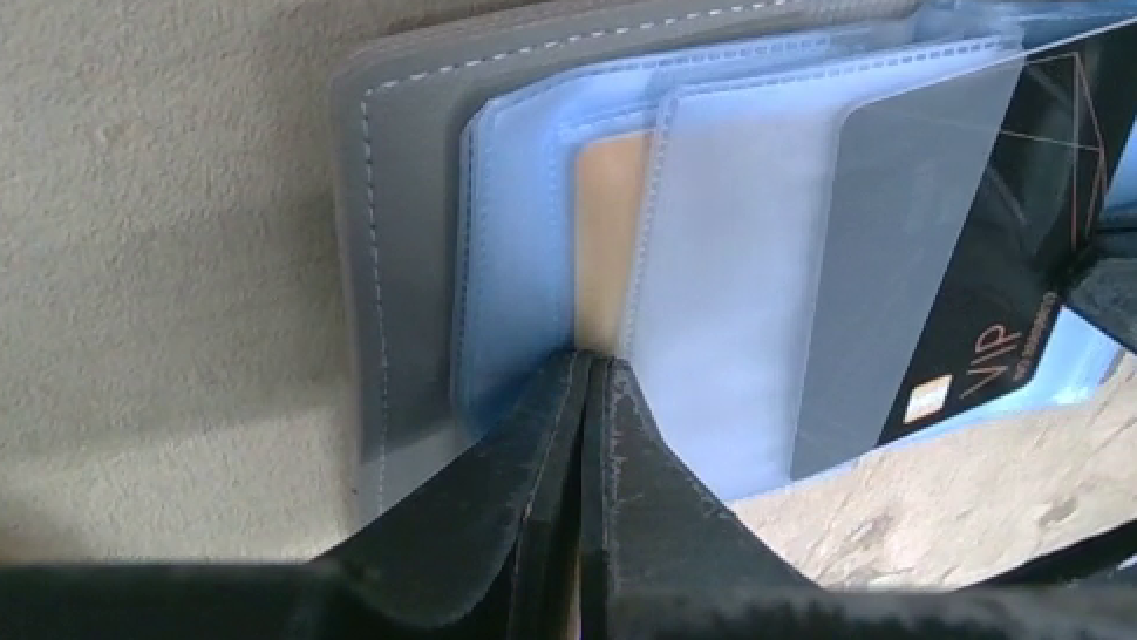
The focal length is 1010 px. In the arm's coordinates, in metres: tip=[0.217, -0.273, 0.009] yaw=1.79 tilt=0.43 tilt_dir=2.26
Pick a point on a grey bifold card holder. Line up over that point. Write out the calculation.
Grey bifold card holder: at (416, 83)
Going straight down, the gripper lands at: (573, 345)
Gap right in the image ≈ -0.018 m
Gap up in the image ≈ 0.052 m
Image right, in the arm's axes = (cos(yaw), sin(yaw)) = (cos(1.79), sin(1.79)) = (-0.217, 0.976)
Image up, in the arm's axes = (-sin(yaw), cos(yaw)) = (-0.976, -0.217)
Move = gap right · image right + gap up · image up = -0.018 · (-0.217, 0.976) + 0.052 · (-0.976, -0.217) = (-0.047, -0.029) m
New position = tip + move = (0.217, -0.273) + (-0.047, -0.029) = (0.170, -0.302) m
Length of the move = √((-0.047)² + (-0.029)²) = 0.055 m
Lined up already (within 0.02 m)? 0.055 ≥ 0.02, so no
